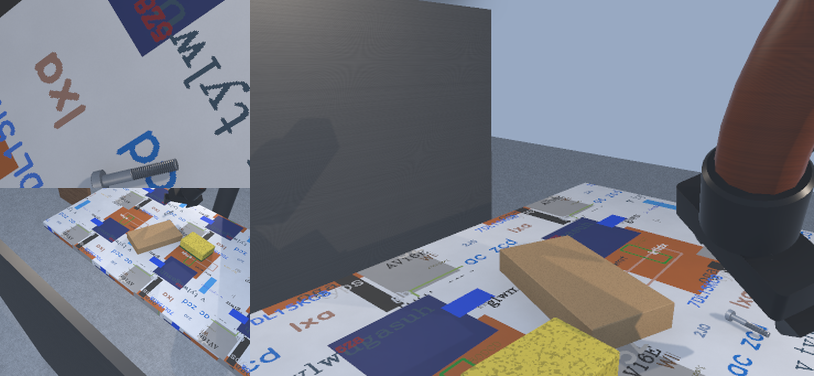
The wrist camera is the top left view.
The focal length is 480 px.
how far away is the bolt at pixel (x=130, y=174) from the camera in this shot
Options: 126 mm | 229 mm | 69 mm | 419 mm
229 mm
Determine whether the point at (x=67, y=146) is located at a distance greater than 200 mm from the camera.
Options: Yes | No
Yes
Please tell me the depth of the point at (x=14, y=47) as seen from the camera.
Options: 67 mm | 266 mm | 168 mm | 106 mm
266 mm
What distance is the point at (x=160, y=103) from the camera at?
Options: 440 mm | 237 mm
237 mm
What's the camera depth reading for the point at (x=33, y=113)?
Options: 499 mm | 134 mm | 259 mm | 962 mm
259 mm
